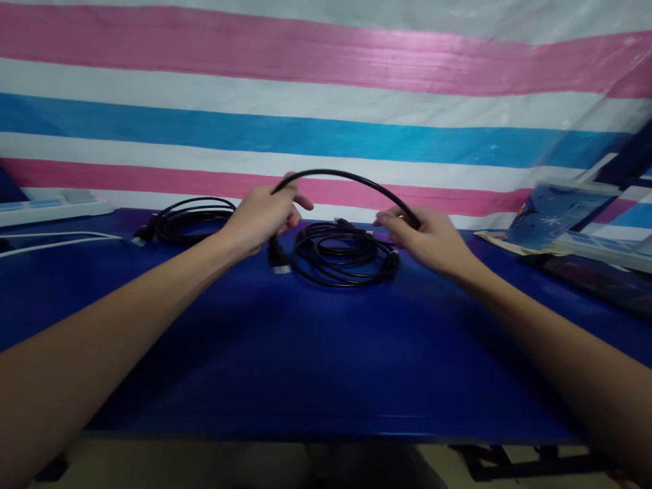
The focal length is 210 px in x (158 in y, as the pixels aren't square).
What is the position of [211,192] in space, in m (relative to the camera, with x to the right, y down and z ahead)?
(-0.242, -0.147, 0.456)

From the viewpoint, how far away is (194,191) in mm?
457

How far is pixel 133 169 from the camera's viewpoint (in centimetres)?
41.8

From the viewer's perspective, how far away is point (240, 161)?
1.386 feet

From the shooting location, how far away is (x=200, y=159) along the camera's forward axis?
1.371 feet

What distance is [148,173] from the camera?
1.383 feet

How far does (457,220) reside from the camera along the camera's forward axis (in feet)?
1.565

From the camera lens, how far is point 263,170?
0.421m

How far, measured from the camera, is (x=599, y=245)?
0.383 metres

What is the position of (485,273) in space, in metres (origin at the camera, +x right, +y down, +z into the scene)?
(0.137, 0.033, 0.181)

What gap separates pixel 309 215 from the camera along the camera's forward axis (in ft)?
1.433
